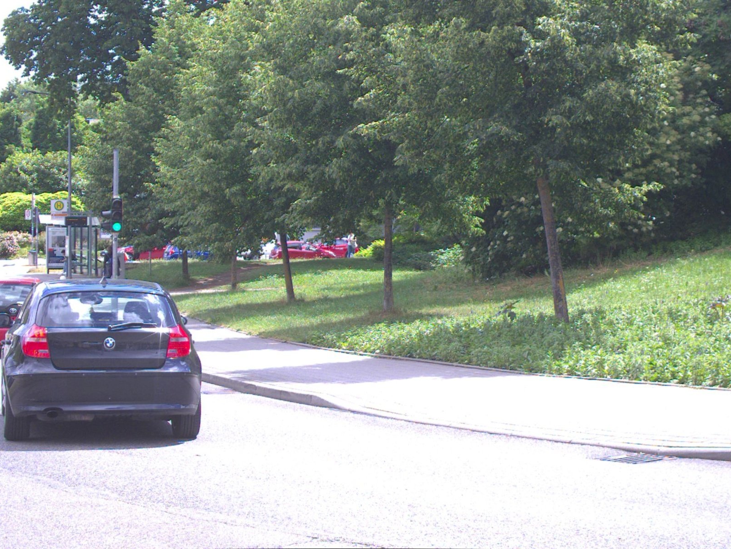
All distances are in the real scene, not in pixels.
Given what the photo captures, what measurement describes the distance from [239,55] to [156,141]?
684 inches

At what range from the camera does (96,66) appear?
65828mm

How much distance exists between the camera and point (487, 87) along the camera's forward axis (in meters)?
24.0

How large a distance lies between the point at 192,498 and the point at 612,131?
44.0 feet

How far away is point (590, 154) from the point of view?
23.6m

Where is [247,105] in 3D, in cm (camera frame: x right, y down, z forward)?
(-304, -433, 4042)

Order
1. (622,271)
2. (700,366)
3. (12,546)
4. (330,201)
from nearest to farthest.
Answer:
(12,546) < (700,366) < (330,201) < (622,271)

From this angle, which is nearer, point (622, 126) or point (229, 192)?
point (622, 126)

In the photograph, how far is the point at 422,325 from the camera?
30137 millimetres

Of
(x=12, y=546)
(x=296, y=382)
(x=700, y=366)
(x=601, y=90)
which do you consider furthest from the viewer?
(x=601, y=90)

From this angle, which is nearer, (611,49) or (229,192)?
(611,49)

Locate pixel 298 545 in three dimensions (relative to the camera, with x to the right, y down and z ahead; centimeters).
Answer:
(-38, 150, 876)

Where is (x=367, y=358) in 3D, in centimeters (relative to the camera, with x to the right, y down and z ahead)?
(3, 136, 2545)

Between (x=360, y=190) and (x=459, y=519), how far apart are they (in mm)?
23219

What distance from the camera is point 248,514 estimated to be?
9.84m

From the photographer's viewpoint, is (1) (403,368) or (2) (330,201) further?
(2) (330,201)

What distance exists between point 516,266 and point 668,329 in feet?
56.9

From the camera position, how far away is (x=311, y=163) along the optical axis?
32.0m

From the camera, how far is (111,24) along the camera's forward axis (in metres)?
67.4

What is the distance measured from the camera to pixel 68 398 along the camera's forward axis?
1266cm

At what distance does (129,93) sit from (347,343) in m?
41.6

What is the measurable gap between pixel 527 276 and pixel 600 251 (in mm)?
2126

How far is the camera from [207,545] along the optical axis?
865 centimetres
